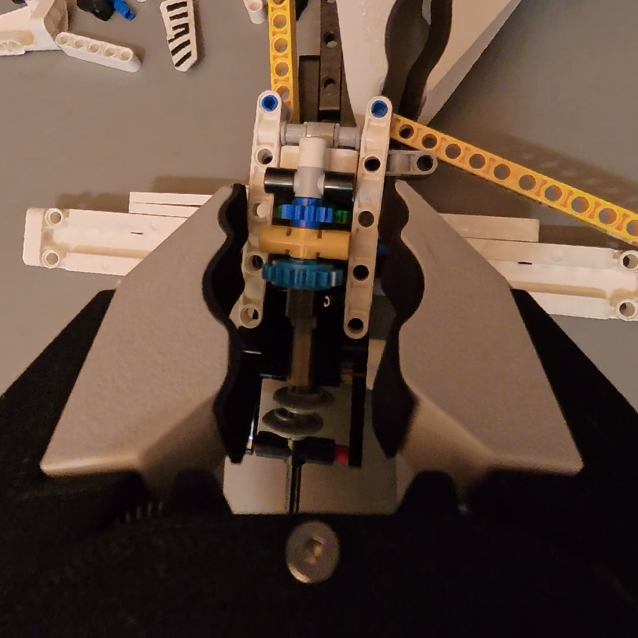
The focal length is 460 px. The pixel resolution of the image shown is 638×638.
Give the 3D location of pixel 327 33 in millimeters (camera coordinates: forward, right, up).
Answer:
(156, 3, 108)

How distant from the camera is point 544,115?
17.1 cm

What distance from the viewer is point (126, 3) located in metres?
0.195

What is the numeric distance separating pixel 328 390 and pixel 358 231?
2.21 inches

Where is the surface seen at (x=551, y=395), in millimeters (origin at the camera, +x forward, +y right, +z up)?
(75, 37, -11)

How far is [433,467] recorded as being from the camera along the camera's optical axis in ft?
0.247

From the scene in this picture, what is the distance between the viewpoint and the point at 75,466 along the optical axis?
67mm

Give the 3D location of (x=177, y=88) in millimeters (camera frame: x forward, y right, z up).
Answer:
(189, -63, 103)

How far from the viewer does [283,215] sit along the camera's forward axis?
12.1 centimetres

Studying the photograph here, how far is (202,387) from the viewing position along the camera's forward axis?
7.6 cm

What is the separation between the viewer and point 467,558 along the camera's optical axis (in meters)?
0.055

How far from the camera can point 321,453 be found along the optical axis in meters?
0.142

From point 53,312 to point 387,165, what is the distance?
144mm

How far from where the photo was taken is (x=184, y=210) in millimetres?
171
